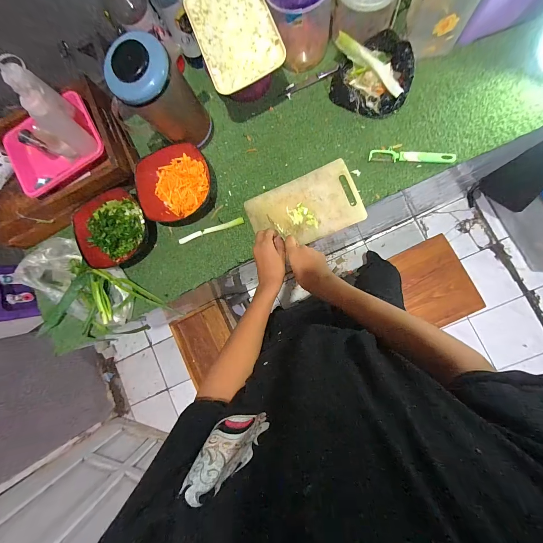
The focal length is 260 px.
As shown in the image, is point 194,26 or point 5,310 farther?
point 5,310

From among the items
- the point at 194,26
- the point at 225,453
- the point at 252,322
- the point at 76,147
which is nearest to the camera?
the point at 225,453

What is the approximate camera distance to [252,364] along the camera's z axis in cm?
42.1

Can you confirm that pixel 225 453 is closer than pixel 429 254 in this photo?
Yes

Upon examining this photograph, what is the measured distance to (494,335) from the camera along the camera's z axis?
1.52 meters

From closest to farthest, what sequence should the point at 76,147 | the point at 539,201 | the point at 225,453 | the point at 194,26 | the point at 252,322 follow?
the point at 225,453 < the point at 252,322 < the point at 194,26 < the point at 76,147 < the point at 539,201

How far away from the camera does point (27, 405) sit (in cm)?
139.6

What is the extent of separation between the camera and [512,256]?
1.44 meters

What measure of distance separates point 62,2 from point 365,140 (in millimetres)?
701

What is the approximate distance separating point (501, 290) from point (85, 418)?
260.6 cm

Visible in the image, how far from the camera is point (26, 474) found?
3.868 feet

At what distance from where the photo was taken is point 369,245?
157.1cm

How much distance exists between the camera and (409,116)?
22.72 inches

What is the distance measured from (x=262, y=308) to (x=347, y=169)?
36.5cm

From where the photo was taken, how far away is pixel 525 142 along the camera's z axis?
1.10 metres

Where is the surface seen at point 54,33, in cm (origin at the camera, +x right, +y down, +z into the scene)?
(-48.5, -53.1, 58.6)

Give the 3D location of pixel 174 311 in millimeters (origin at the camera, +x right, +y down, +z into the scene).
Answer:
(-446, 185, 1207)

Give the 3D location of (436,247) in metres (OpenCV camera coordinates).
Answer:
(0.789, -0.117, 1.257)

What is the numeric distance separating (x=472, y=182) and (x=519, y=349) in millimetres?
970

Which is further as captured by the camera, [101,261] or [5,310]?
[5,310]

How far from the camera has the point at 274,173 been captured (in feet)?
2.05

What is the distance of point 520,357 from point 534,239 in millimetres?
658

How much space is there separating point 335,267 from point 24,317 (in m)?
1.65
